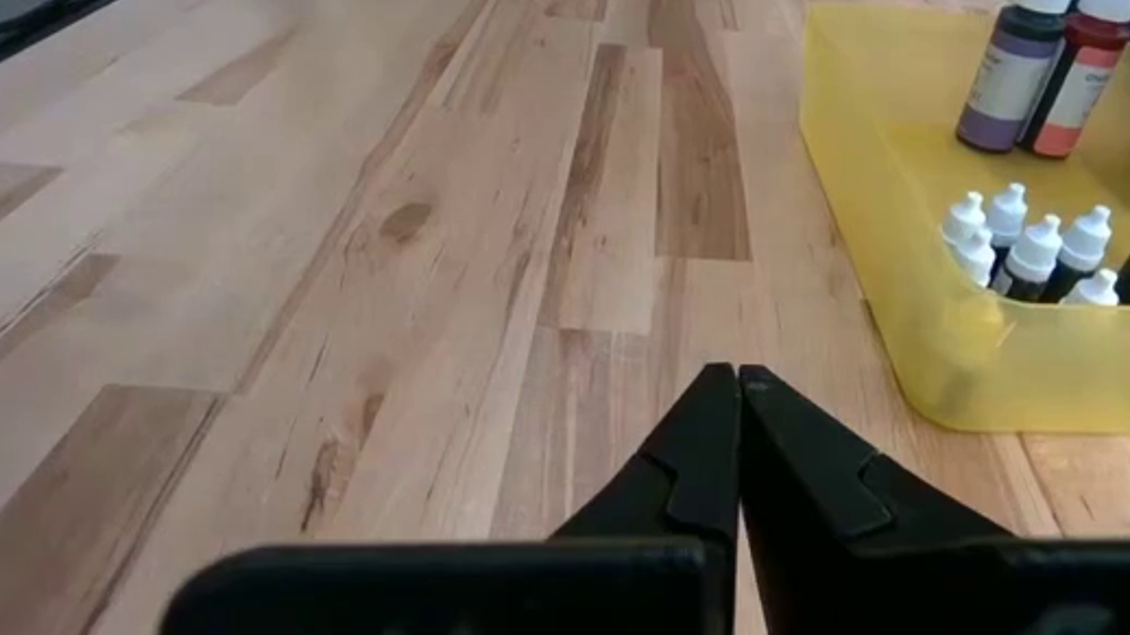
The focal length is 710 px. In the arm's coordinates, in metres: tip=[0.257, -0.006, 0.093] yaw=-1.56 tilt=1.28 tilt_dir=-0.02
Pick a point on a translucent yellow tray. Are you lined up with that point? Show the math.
Translucent yellow tray: at (1008, 365)
Going straight down, the gripper lands: below the picture
Offset right in the picture ~ 0.106 m
Offset up in the picture ~ 0.086 m
Picture right, in the arm's axes = (cos(yaw), sin(yaw)) = (cos(-1.56), sin(-1.56)) = (0.011, -1.000)
Picture up, in the arm's axes = (-sin(yaw), cos(yaw)) = (1.000, 0.011)
Move = offset right * picture right + offset up * picture up = 0.106 * (0.011, -1.000) + 0.086 * (1.000, 0.011) = (0.087, -0.105) m
New position = tip + move = (0.257, -0.006) + (0.087, -0.105) = (0.344, -0.111) m
Distance to move = sqrt(0.087**2 + (-0.105)**2) = 0.136 m
Lined up (within 0.02 m)? 0.136 >= 0.02, so no
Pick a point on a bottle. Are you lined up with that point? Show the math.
Bottle: at (1028, 29)
Going straight down, the gripper lands: below the picture
Offset right in the picture ~ 0.182 m
Offset up in the picture ~ 0.295 m
Picture right, in the arm's axes = (cos(yaw), sin(yaw)) = (cos(-1.56), sin(-1.56)) = (0.011, -1.000)
Picture up, in the arm's axes = (-sin(yaw), cos(yaw)) = (1.000, 0.011)
Move = offset right * picture right + offset up * picture up = 0.182 * (0.011, -1.000) + 0.295 * (1.000, 0.011) = (0.297, -0.179) m
New position = tip + move = (0.257, -0.006) + (0.297, -0.179) = (0.554, -0.185) m
Distance to move = sqrt(0.297**2 + (-0.179)**2) = 0.347 m
Lined up (within 0.02 m)? 0.347 >= 0.02, so no
